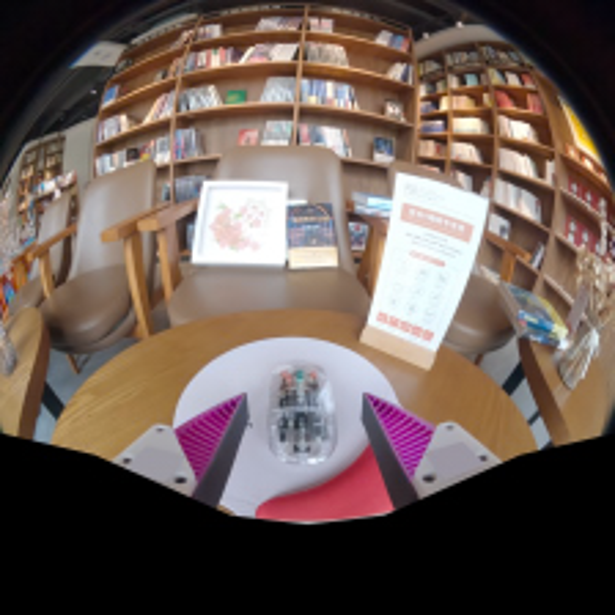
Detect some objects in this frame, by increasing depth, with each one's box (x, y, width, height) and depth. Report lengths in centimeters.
transparent computer mouse: [266, 362, 72, 102]; 17.2 cm
white sign board: [362, 173, 127, 195]; 22.1 cm
brown leather chair: [387, 162, 140, 200]; 54.5 cm
white framed picture: [192, 181, 96, 85]; 71.7 cm
dark book: [288, 203, 50, 66]; 74.3 cm
brown leather chair: [140, 146, 231, 181]; 77.2 cm
dark book: [373, 137, 22, 25]; 150.8 cm

